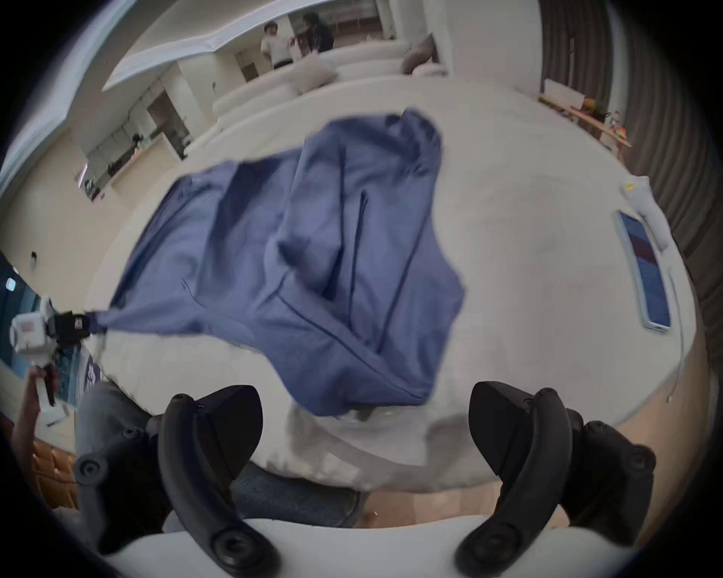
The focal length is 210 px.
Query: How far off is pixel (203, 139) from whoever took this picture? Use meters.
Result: 1.58 m.
